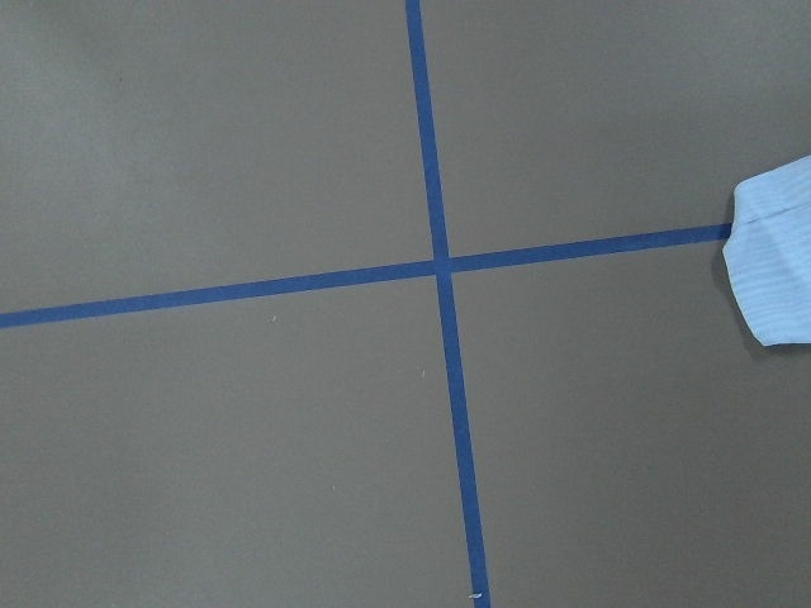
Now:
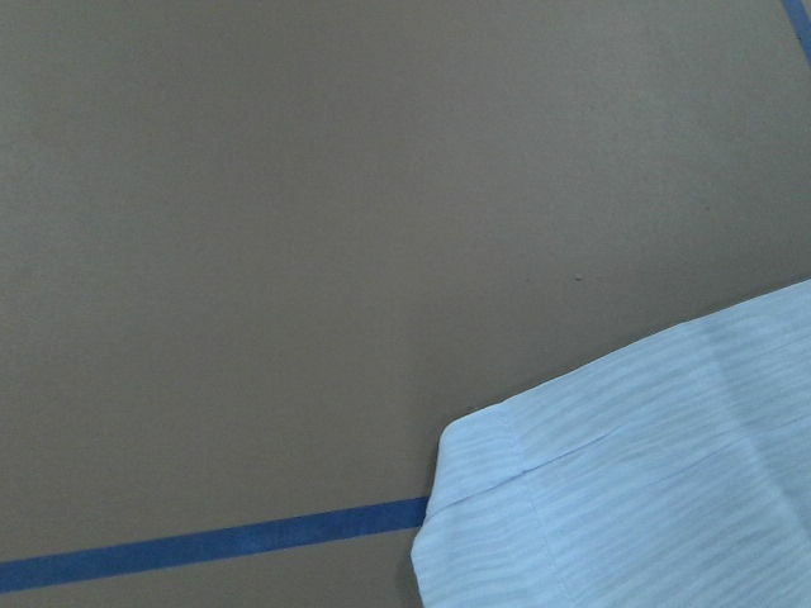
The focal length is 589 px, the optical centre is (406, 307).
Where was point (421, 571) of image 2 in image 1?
[728, 258]
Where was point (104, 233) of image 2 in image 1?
[520, 73]
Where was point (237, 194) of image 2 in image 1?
[599, 46]
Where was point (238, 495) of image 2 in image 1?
[619, 221]
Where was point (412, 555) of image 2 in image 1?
[723, 249]
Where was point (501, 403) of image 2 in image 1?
[772, 171]
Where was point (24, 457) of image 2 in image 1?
[497, 202]
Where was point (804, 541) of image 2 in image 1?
out of view
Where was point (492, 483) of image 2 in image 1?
[768, 214]
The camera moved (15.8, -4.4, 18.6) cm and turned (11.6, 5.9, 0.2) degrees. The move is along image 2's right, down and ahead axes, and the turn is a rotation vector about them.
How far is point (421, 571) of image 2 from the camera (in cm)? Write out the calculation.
Same point in image 1: (728, 258)
Lens distortion: small
With the camera's turn undone = (728, 258) rotated by (-11.6, -5.9, -0.2) degrees = (654, 376)
Parallax in x = 654 - 421 = 233 px
Pixels from centre = 654 - 406 = 248 px
Depth = (focal length · move right - pixels from centre · move ahead) / parallax = (589 · 15.8 - 248 · 18.6) / 233 = (9306.2 - 4612.8) / 233 = 4693.4 / 233 = 20.1 cm
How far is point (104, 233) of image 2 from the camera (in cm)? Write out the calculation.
Same point in image 1: (520, 73)
Lens distortion: small
With the camera's turn undone = (520, 73) rotated by (-11.6, -5.9, -0.2) degrees = (453, 204)
Parallax in x = 453 - 104 = 349 px
Pixels from centre = 453 - 406 = 47 px
Depth = (focal length · move right - pixels from centre · move ahead) / parallax = (589 · 15.8 - 47 · 18.6) / 349 = (9306.2 - 874.2) / 349 = 8432 / 349 = 24.2 cm
